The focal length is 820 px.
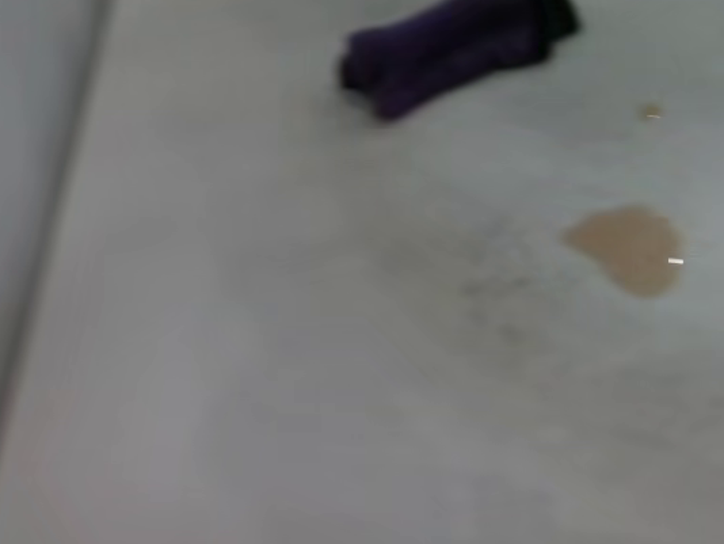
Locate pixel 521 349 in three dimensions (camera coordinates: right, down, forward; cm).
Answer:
(7.6, 3.7, 39.5)

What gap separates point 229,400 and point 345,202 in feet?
0.421

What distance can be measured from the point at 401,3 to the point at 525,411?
0.287 metres

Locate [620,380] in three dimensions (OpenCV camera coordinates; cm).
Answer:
(11.7, 4.9, 37.5)

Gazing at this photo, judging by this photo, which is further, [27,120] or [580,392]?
[27,120]

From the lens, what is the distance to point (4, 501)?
42.5 cm

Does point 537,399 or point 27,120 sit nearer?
point 537,399

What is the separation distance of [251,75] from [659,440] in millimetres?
337

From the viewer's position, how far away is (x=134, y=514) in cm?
40.1

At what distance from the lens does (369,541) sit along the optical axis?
1.196 feet

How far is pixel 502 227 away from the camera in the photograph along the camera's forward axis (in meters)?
0.432

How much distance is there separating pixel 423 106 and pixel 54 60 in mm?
251

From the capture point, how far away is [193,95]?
1.789 feet

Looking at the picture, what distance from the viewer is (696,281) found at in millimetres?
390

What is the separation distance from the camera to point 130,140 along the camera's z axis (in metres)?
0.539

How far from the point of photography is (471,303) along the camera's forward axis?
41.4 centimetres

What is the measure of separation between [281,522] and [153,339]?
5.21 inches

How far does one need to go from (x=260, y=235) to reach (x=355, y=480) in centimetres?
15.8

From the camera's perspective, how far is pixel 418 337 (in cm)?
41.2

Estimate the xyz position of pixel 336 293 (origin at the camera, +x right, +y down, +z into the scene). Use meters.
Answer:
(-0.013, 0.012, 0.438)
